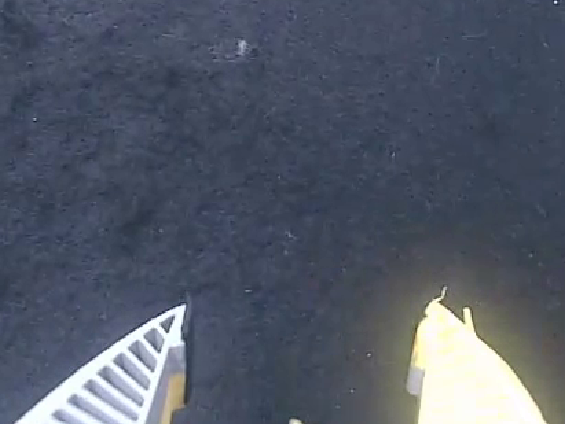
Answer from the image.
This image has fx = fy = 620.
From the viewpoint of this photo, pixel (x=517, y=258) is 226 mm away.
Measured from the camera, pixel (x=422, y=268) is 214 mm away.
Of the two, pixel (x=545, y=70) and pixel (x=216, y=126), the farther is pixel (x=545, y=70).
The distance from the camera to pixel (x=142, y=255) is 194 mm.
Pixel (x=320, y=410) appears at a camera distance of 179 mm.
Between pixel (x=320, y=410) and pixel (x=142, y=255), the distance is 72 mm.
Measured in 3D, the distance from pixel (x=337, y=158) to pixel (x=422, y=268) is 51 mm.
